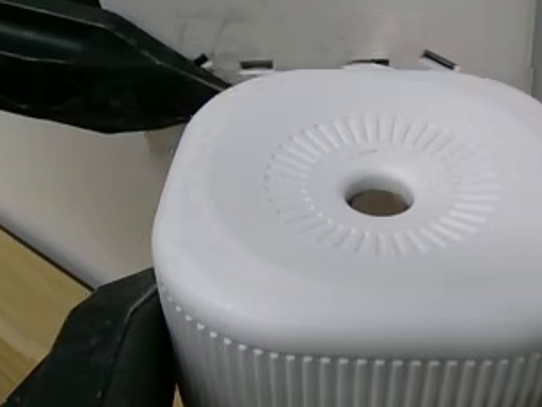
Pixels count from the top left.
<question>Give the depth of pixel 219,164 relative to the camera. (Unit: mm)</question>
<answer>The z-distance from the camera to pixel 219,164 is 91 mm.</answer>
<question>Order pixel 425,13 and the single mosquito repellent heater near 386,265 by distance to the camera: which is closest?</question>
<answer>Of pixel 425,13 and the single mosquito repellent heater near 386,265, the one in front from the camera's view is the single mosquito repellent heater near 386,265.</answer>
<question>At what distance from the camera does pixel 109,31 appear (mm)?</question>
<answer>The range from the camera to pixel 109,31 is 142 mm.</answer>
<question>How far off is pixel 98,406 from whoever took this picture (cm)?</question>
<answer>Pixel 98,406 sits 6.7 cm from the camera.</answer>
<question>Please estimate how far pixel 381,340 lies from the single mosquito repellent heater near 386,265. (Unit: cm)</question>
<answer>From pixel 381,340 to the single mosquito repellent heater near 386,265 it is 0.9 cm.</answer>
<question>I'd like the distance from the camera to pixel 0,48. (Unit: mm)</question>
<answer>Pixel 0,48 lies at roughly 141 mm from the camera.</answer>
